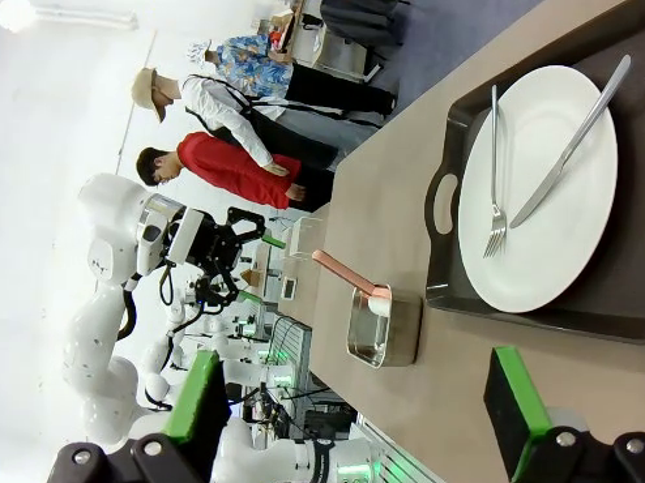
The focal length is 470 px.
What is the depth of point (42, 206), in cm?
360.3
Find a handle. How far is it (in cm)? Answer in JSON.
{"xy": [319, 256], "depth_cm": 70.6}
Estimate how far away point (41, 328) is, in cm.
361.2
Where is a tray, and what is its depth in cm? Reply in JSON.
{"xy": [623, 298], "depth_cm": 34.9}
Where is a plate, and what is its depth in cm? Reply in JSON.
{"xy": [545, 106], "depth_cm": 46.3}
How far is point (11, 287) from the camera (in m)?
3.501
